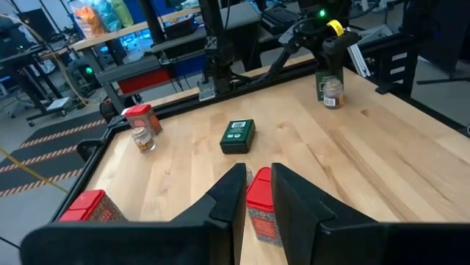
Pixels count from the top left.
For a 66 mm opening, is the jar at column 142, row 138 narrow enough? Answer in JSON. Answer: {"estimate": true}
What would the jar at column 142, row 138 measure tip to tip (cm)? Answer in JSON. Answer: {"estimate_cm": 6.4}
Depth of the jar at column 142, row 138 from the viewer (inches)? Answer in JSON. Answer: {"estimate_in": 22.7}
